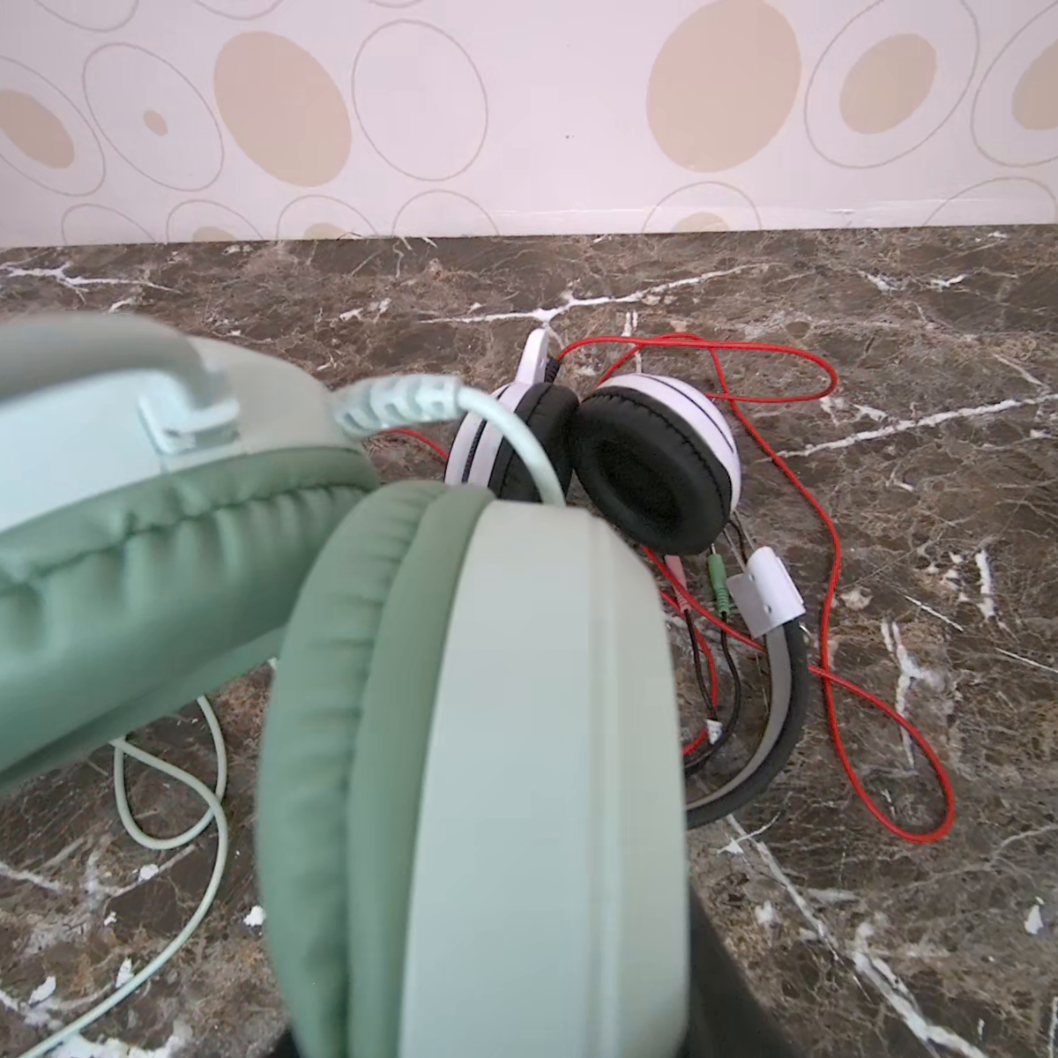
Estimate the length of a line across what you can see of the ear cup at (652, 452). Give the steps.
Actual size ≈ 9.3 cm
Edge pixels: (606, 383), (712, 541)
Size in the image = √((712 - 606)² + (541 - 383)²) = 190 px
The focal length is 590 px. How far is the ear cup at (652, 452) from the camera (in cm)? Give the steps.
Depth = focal length × actual size / size in the image = 590 × 9.3 / 190 = 28.9 cm
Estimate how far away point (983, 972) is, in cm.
25.0
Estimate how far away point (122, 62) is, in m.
0.450
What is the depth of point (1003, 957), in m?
0.251
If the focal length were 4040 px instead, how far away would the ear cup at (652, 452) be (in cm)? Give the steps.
Depth = focal length × actual size / size in the image = 4040 × 9.3 / 190 = 197.7 cm
